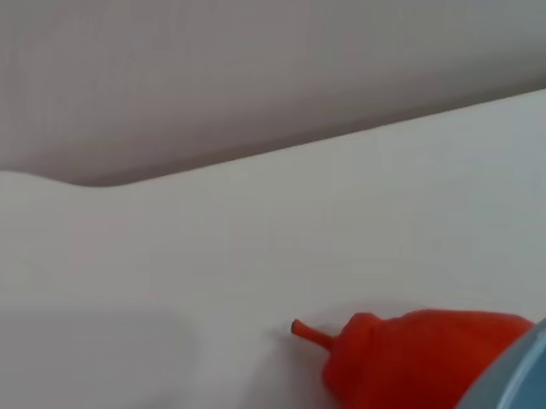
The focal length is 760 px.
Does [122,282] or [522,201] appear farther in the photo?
[522,201]

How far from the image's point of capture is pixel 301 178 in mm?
378

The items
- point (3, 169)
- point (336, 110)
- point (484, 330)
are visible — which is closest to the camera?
point (484, 330)

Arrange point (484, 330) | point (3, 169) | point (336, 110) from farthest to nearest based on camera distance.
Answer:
point (336, 110) > point (3, 169) > point (484, 330)

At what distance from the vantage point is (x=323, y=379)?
0.31m

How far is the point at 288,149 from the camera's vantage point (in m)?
0.39

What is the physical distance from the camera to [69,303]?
312 mm

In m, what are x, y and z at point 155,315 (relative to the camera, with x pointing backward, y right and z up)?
(-0.318, -0.049, -0.046)

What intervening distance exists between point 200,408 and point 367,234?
11.9 centimetres

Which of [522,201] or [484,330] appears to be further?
[522,201]

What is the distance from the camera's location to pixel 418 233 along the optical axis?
374mm

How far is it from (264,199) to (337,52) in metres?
0.08

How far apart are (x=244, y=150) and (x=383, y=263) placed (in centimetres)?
10.1

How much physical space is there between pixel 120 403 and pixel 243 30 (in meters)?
0.17

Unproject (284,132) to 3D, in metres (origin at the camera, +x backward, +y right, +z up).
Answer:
(-0.416, 0.006, 0.039)

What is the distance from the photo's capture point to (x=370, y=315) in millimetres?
318

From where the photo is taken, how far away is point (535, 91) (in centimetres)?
45.6

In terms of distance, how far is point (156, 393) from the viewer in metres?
0.30

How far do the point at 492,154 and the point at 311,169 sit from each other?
0.336ft

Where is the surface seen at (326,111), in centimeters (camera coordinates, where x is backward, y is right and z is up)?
(-41.7, 2.9, 5.1)

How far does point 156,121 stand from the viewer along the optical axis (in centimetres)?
36.2

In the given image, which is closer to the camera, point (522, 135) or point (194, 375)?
point (194, 375)

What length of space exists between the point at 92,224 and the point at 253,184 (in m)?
0.08
